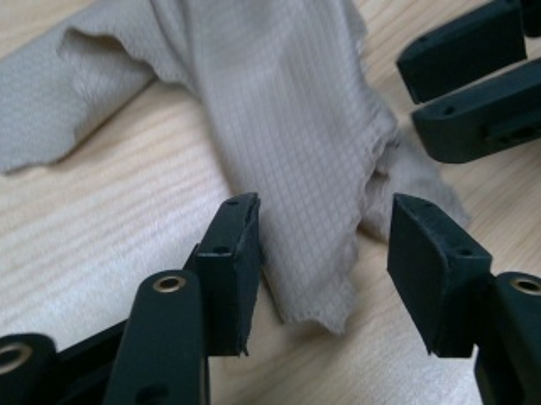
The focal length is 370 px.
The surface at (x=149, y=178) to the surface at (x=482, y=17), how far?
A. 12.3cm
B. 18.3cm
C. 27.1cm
A. 12.3cm

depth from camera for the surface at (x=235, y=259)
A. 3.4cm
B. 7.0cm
B. 7.0cm

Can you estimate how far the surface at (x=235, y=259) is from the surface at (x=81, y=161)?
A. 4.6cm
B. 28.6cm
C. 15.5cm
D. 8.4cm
D. 8.4cm

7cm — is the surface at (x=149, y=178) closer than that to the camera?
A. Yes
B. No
B. No

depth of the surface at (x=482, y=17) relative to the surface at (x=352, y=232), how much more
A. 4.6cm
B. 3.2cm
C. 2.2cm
C. 2.2cm

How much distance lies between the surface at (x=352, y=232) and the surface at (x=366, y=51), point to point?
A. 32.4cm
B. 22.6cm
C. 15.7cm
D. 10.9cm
D. 10.9cm

